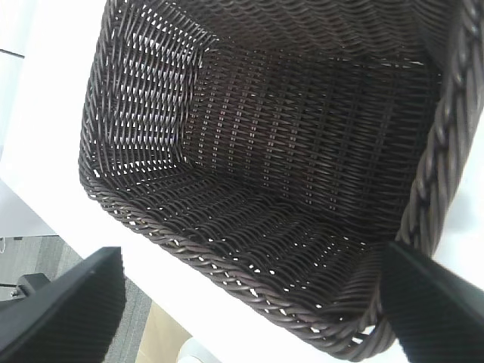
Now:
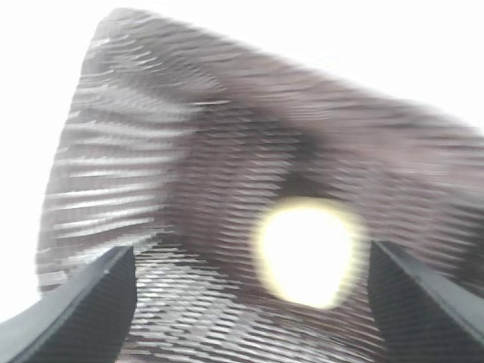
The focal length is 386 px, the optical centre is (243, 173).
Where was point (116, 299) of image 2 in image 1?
on the gripper
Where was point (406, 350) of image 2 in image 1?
on the gripper
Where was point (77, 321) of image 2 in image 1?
on the gripper
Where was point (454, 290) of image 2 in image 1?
on the gripper
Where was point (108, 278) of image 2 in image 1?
on the gripper
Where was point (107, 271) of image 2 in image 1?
on the gripper
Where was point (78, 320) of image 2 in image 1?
on the gripper
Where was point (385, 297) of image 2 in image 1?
on the gripper
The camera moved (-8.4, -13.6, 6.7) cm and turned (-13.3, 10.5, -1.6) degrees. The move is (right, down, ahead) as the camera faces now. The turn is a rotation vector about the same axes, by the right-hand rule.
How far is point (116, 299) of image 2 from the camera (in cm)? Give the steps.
Match in image 1: it moves with the camera, so can't triangulate
Depth ≈ 10.6 cm
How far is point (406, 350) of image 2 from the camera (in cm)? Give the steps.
Match in image 1: it moves with the camera, so can't triangulate
Depth ≈ 9.7 cm
